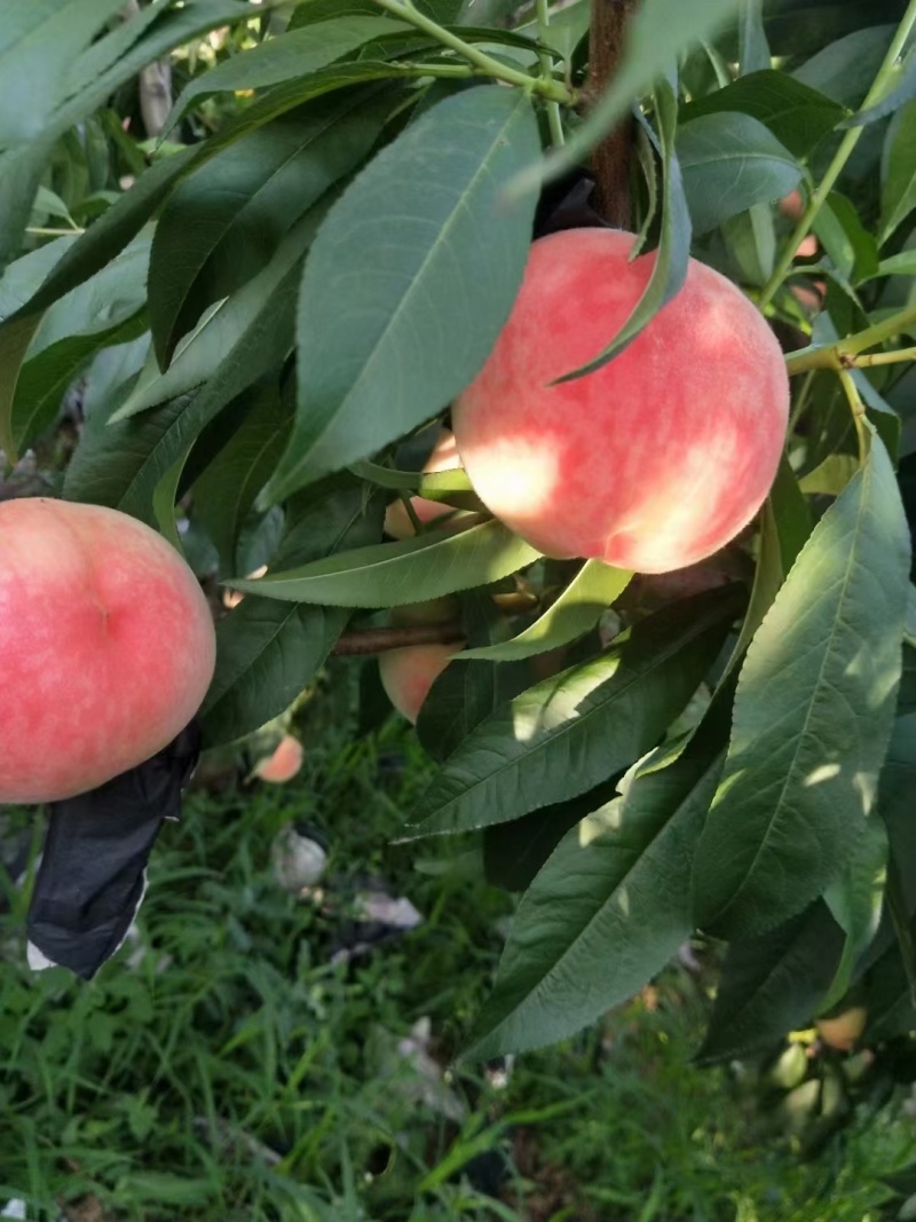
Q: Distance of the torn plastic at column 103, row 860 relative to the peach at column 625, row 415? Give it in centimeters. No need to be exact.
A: Close to 21 centimeters.
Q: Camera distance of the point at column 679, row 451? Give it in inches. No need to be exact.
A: Maybe 16 inches.
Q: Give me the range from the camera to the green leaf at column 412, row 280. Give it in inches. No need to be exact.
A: Estimated at 13 inches.
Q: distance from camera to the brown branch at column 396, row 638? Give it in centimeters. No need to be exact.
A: Somewhere near 57 centimeters.
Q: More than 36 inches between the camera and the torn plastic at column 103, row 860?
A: No
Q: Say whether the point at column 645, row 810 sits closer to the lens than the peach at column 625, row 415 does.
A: No
